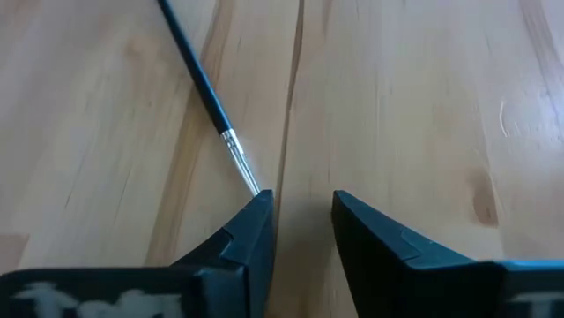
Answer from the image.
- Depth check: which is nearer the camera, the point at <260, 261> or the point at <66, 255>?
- the point at <260, 261>
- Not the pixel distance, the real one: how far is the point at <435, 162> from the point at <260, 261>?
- 7.9 centimetres
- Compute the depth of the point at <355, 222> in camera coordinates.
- 8.1 centimetres
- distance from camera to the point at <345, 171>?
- 10.8 centimetres
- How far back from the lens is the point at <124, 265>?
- 9.8 centimetres
